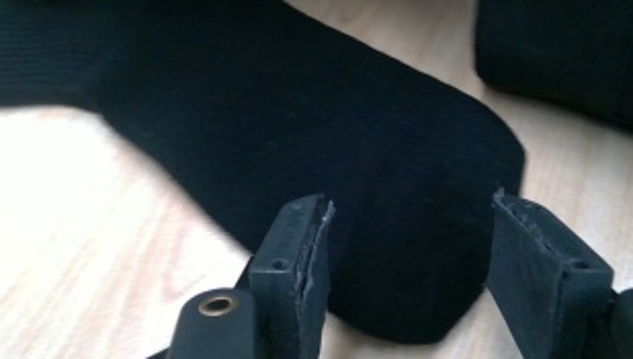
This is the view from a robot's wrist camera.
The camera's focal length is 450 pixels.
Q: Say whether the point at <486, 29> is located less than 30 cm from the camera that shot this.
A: yes
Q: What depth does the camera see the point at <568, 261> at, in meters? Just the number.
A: 0.066
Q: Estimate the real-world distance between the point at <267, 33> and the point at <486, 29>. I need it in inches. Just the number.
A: 3.1
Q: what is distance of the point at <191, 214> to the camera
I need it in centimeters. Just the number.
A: 13.8
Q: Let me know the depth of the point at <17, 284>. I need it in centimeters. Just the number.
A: 13.2
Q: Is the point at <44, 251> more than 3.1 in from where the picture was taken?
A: yes
